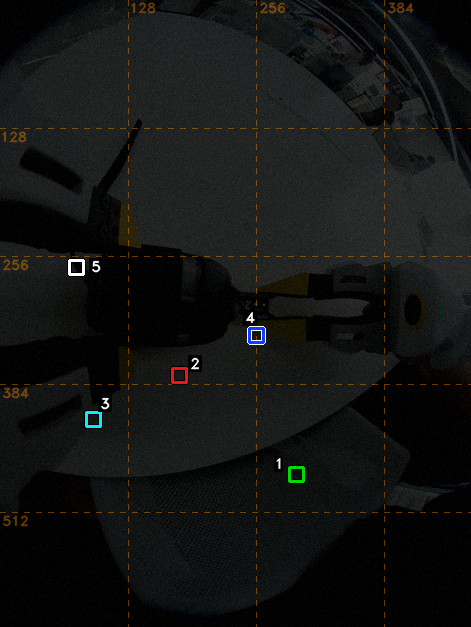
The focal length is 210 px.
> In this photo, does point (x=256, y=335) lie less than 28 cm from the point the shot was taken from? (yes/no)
Yes
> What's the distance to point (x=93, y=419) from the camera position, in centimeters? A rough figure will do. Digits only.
13
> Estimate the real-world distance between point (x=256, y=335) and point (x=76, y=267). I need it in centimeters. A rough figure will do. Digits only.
18
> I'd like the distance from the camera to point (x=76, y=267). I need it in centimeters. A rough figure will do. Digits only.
12
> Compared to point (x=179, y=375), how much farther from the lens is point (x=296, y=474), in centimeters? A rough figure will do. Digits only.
5
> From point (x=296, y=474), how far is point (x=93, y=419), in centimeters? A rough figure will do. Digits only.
28
